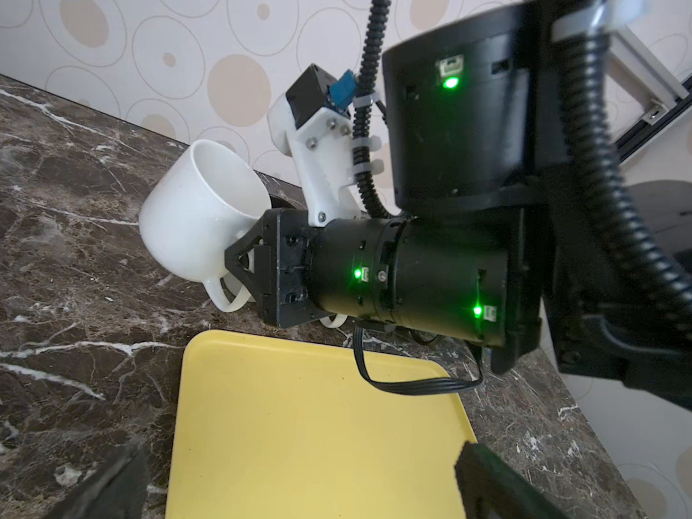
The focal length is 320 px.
wrist-cam fingertip alignment to the white mug @ (196, 211) (cm) = left by 7.8; up by 2.5
remaining TCP advance to the white mug @ (196, 211) (cm) = 18.1
